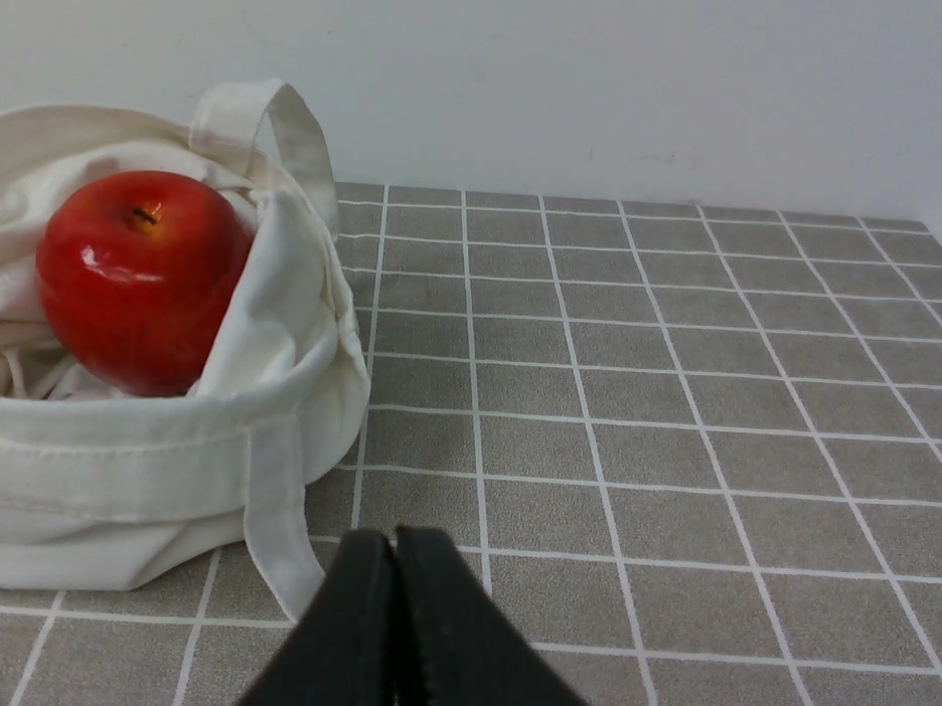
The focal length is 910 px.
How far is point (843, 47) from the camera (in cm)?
51.2
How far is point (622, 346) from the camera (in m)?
0.449
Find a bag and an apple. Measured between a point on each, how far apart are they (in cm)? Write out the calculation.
Bag: at (34, 475), depth ~ 26.8 cm
Apple: at (140, 278), depth ~ 30.6 cm
Difference in the image plane ~ 6.5 cm
Depth difference = 30.6 - 26.8 = 3.8 cm
Straight-line distance = sqrt(difference in the image plane**2 + depth difference**2) = sqrt(6.5**2 + 3.8**2) = 7.5 cm
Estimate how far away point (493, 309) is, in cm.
46.8
